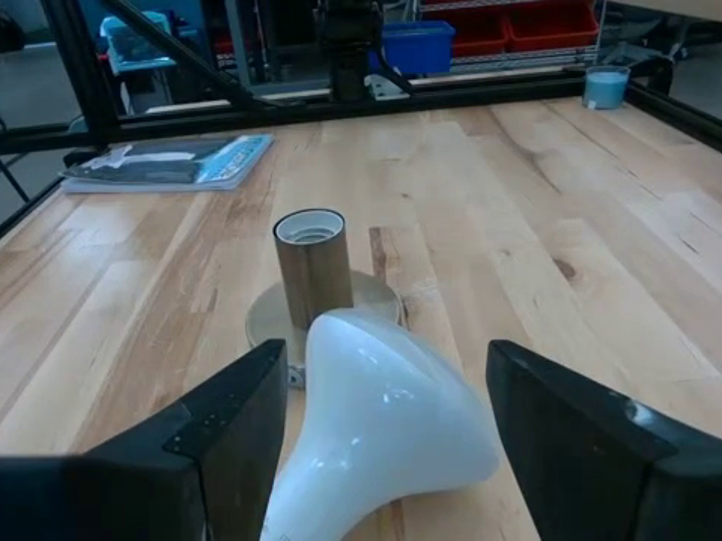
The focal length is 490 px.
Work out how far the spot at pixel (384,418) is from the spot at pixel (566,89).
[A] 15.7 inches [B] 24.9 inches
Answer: [B] 24.9 inches
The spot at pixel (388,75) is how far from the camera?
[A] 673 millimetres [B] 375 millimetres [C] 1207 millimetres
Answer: [A] 673 millimetres
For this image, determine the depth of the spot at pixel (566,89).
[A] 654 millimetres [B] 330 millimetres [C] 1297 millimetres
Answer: [A] 654 millimetres
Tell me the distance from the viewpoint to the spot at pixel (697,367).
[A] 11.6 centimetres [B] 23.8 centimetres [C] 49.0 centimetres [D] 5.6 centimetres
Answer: [B] 23.8 centimetres
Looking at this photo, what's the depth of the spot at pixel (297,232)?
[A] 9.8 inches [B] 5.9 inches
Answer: [A] 9.8 inches
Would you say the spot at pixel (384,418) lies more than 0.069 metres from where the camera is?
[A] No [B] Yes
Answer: [B] Yes
